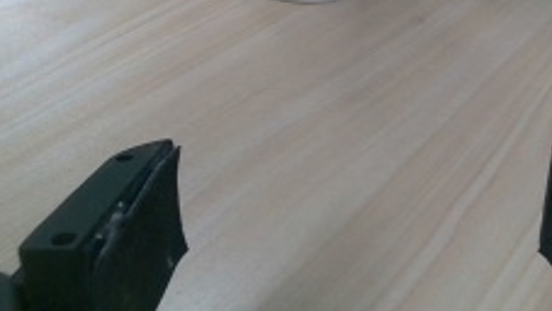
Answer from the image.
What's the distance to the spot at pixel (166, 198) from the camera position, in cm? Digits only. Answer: 9.4
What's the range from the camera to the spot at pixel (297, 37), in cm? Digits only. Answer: 21.8
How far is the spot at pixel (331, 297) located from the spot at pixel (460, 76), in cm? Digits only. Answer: 11.7
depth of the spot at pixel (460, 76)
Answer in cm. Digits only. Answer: 21.5
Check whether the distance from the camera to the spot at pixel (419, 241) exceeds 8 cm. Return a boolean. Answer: True
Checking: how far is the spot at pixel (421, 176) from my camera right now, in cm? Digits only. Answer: 17.9
